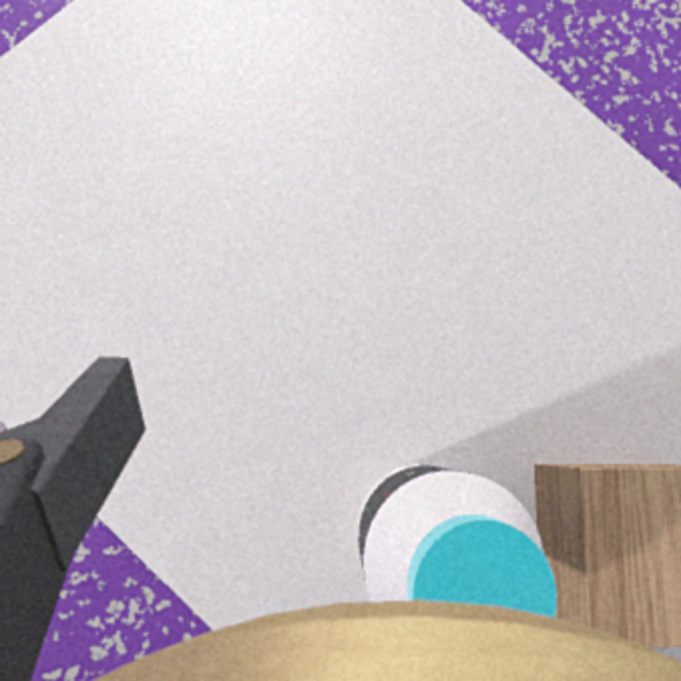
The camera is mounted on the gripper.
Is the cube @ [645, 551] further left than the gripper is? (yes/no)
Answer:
No
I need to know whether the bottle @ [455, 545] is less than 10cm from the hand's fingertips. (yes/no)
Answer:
Yes
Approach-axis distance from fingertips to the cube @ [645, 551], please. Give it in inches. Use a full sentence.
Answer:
The axial distance from the jaws to the cube @ [645, 551] is 2.1in.
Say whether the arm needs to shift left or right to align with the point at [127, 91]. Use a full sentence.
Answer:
Relative to my fingers, the point at [127, 91] is on my left.
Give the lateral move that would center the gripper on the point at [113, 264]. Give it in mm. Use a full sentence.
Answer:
Measured left/right from the fingertips, the point at [113, 264] sits 119mm to the left.
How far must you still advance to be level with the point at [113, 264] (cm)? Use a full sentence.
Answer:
For the fingertips to be even with the point at [113, 264], the arm must advance 13.9cm.
